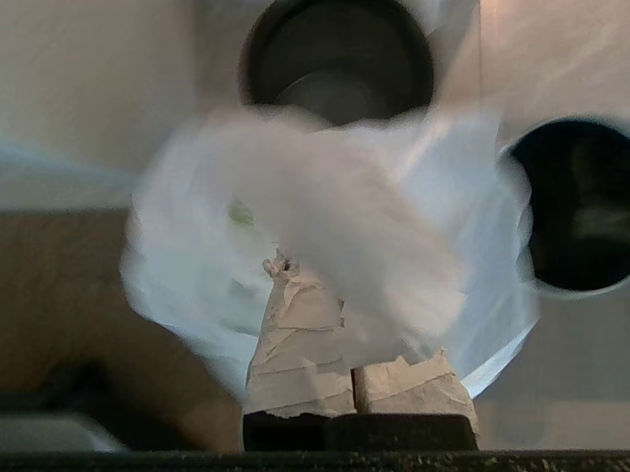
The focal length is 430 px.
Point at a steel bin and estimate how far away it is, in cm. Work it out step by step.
Pixel: (592, 204)
Endpoints: (577, 117), (611, 288)
Span in pixels = √((611 − 577)² + (288 − 117)²) = 174 px
Real span ≈ 19.5 cm
Depth = focal length × real span ÷ span in pixels = 430 × 19.5 ÷ 174 = 48.2 cm
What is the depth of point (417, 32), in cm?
47.1
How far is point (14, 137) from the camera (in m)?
0.771
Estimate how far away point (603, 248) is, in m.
0.505
